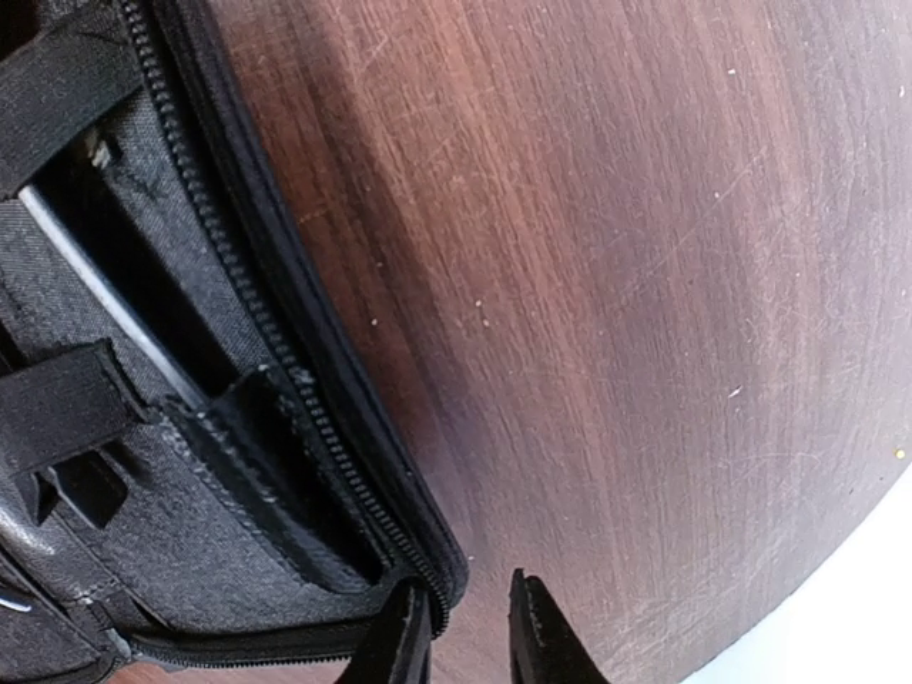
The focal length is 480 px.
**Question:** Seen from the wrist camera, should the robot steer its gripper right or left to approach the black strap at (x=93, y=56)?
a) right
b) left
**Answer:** b

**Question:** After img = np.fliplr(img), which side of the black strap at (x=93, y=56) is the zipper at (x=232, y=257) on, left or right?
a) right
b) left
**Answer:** b

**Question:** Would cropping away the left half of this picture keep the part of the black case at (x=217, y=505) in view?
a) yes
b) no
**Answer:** b

